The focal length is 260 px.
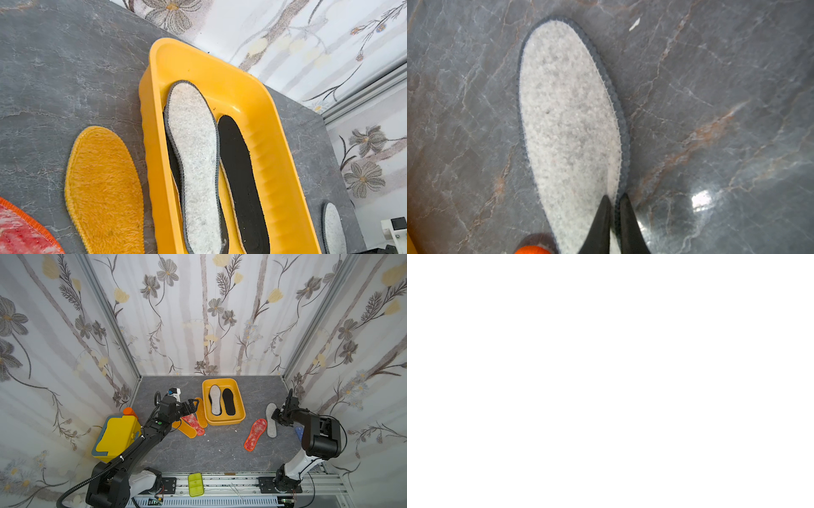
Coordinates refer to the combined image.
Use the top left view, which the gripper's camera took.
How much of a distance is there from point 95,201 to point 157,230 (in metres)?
0.069

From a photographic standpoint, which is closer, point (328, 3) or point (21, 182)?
point (21, 182)

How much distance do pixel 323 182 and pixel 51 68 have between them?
1.922 feet

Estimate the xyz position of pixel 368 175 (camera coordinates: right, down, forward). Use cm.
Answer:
(47.3, 13.2, 72.2)

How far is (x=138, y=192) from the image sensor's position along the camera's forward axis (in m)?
0.300

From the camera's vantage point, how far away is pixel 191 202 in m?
0.315

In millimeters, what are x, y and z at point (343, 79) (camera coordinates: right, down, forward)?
(392, -121, 745)

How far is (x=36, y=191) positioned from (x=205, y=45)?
0.419 m

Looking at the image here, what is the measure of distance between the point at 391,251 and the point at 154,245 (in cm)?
41.8

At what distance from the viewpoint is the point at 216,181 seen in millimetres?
353

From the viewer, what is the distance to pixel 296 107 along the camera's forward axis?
2.314 feet

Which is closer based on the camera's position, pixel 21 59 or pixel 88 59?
pixel 21 59

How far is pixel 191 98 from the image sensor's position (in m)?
0.399

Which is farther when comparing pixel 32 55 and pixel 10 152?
pixel 32 55

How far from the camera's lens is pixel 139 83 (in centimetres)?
36.4

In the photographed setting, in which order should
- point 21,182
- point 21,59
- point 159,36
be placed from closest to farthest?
point 21,182 < point 21,59 < point 159,36

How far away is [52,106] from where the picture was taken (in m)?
0.296

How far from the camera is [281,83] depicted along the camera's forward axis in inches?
28.10

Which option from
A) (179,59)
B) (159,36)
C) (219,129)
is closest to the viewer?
(179,59)

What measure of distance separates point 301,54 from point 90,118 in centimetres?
51.4

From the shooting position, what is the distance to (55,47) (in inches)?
13.17

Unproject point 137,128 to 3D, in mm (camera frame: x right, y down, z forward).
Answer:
(-85, 4, 352)
